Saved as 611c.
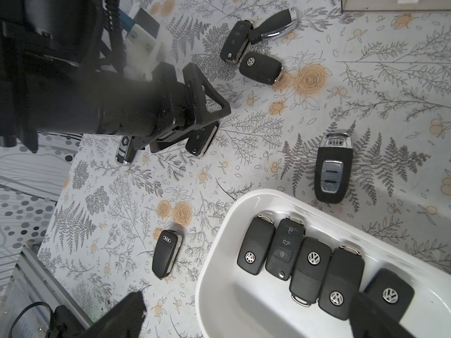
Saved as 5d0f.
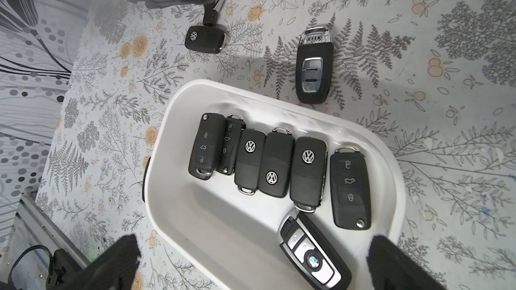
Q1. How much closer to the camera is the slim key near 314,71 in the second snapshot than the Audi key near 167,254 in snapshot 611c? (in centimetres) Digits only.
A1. 6.3

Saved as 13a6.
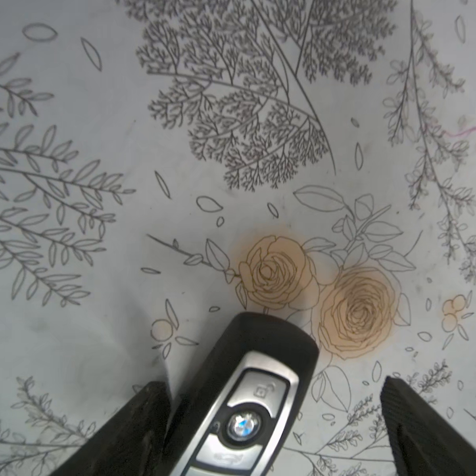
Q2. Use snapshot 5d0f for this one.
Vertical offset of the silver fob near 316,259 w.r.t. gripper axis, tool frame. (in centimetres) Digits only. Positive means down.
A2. 12.5

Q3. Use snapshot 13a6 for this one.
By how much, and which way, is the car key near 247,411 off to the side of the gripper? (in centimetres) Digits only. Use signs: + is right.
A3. -0.7

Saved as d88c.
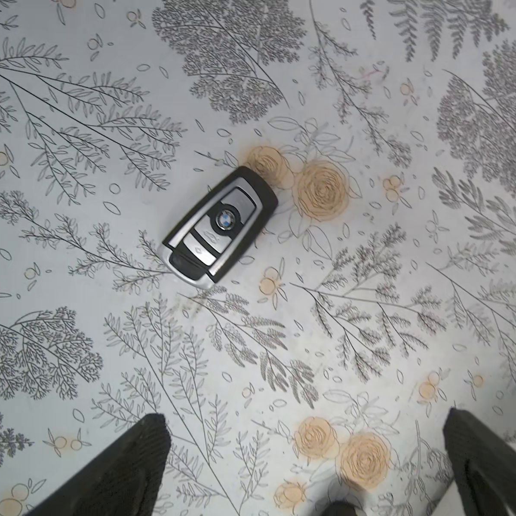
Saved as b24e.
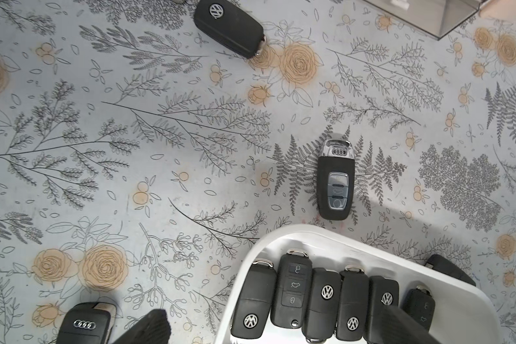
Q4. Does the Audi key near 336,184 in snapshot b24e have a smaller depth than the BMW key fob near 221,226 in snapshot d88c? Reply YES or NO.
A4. NO

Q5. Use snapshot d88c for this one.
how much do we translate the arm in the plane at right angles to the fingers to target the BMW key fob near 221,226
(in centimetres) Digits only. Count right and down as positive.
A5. [-4.8, -2.7]

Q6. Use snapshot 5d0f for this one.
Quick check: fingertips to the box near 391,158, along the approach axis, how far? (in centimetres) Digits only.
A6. 7.3

